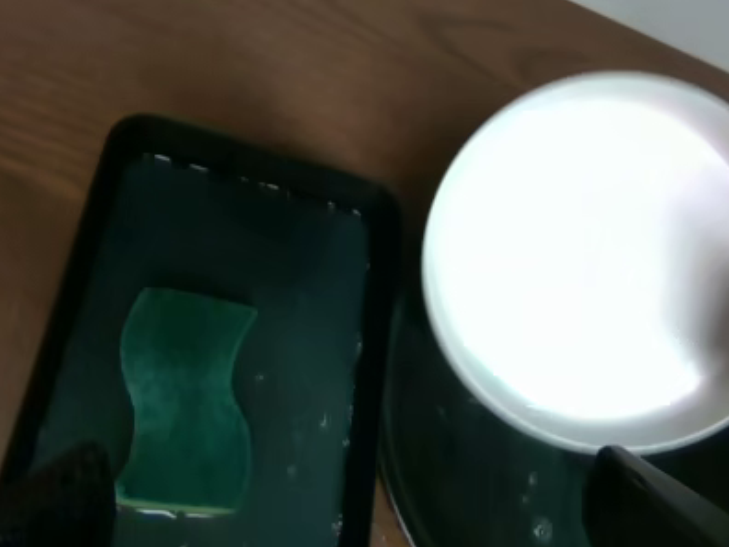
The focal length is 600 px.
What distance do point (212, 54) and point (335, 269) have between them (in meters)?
0.182

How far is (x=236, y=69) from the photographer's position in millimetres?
432

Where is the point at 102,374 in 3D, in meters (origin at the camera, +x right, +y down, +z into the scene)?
(-0.147, 0.057, 0.332)

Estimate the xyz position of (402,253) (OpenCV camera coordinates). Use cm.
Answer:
(2.5, -1.4, 40.6)

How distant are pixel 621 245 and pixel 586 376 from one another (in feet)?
0.222

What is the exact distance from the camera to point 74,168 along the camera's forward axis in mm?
367

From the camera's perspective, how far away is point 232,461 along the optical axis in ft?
1.056

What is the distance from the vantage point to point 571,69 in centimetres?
56.4

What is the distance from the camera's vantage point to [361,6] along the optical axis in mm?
494

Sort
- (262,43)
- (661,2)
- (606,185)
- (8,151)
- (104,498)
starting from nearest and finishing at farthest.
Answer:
(104,498) < (606,185) < (8,151) < (262,43) < (661,2)

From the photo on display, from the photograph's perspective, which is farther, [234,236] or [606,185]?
[234,236]

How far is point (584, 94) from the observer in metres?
0.287

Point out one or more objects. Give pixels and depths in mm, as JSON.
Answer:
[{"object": "tray", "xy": [494, 488], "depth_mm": 400}]

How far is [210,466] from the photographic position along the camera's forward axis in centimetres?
31.6

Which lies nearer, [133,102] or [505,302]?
[505,302]

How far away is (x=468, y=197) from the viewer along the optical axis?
29.0cm

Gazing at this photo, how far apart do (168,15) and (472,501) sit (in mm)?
397

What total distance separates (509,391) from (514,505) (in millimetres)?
141
